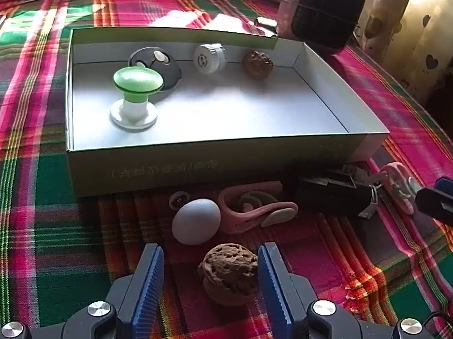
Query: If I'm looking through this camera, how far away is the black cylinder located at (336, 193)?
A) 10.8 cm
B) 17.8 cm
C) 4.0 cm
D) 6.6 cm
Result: B
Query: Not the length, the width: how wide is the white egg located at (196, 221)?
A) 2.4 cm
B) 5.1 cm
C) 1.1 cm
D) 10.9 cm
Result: A
